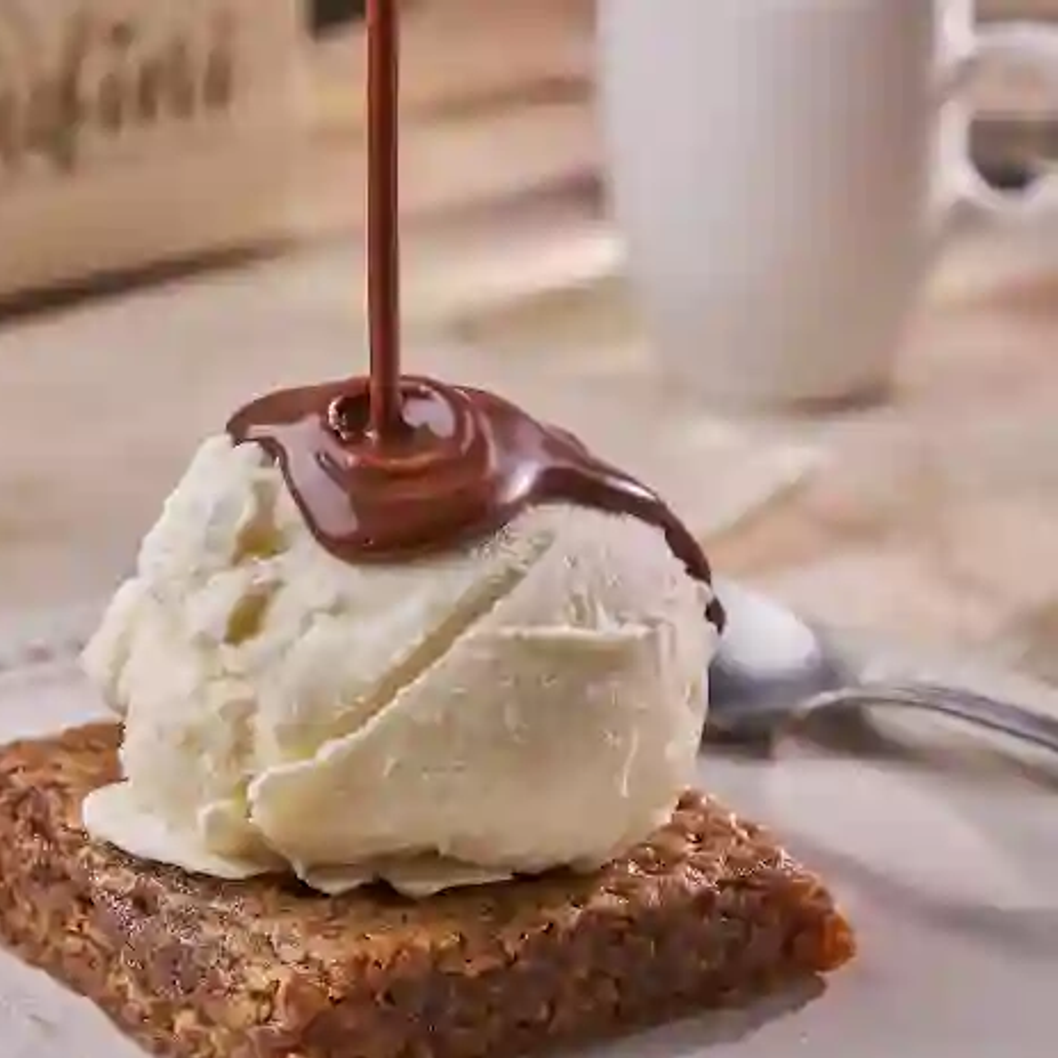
Operator: how long is the ice cream scoop at (x=396, y=693)
In inches, please.
Robot: About 2.4 inches
Operator: Depth to the chocolate drizzle at (x=435, y=469), please. In inches, please.
Robot: About 15.5 inches
Operator: Let me know the depth of the ice cream scoop at (x=396, y=693). In inches, please.
Robot: About 15.4 inches
